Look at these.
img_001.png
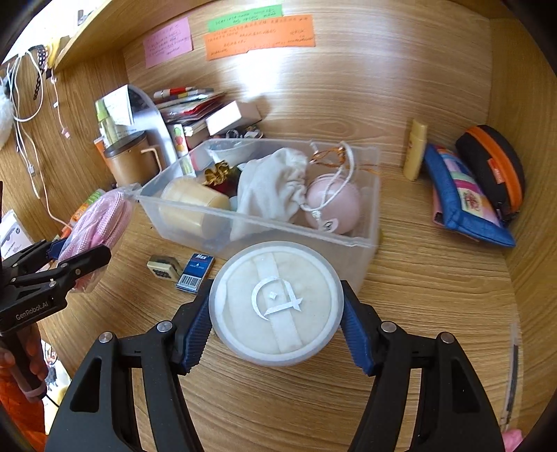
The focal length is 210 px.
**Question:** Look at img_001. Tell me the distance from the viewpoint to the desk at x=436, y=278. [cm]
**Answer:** About 17.6 centimetres

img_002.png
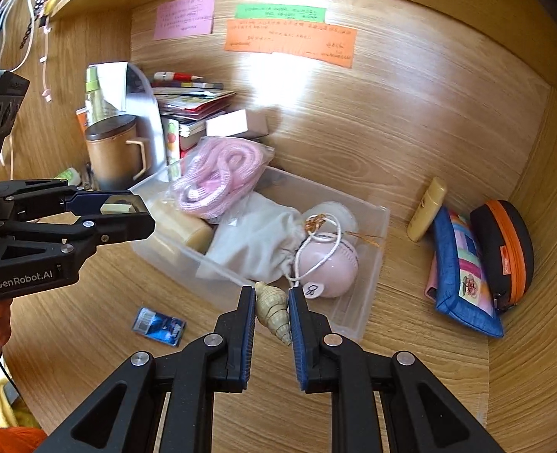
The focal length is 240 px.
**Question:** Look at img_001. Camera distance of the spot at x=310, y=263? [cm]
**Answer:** About 10.5 centimetres

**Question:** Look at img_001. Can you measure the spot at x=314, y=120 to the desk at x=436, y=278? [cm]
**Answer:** About 31.3 centimetres

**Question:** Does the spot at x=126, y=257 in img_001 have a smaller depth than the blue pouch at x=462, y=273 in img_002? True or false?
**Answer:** False

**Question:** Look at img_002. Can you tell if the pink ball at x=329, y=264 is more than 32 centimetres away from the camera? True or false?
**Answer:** False

